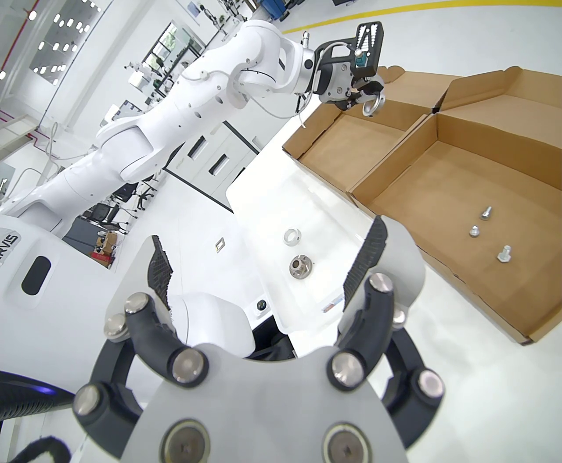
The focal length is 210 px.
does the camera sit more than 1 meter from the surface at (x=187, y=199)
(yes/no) yes
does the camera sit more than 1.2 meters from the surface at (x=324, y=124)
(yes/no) no
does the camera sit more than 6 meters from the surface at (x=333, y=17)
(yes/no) no
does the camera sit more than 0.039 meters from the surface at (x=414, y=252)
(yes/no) yes
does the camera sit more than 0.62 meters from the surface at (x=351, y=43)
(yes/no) no
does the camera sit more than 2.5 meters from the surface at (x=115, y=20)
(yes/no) yes
